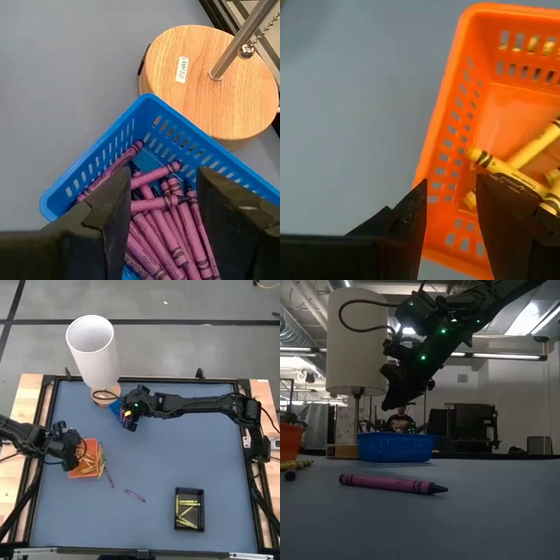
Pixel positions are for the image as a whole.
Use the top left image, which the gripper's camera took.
**Question:** How far does the blue tray at (124, 156) sit to either side of the jaws? Round it.
**Answer:** The lateral move that lines the hand up with the blue tray at (124, 156) is 2 cm left.

**Question:** After going 20 cm forward, am I still short of the blue tray at (124, 156)? Yes or no?
**Answer:** no

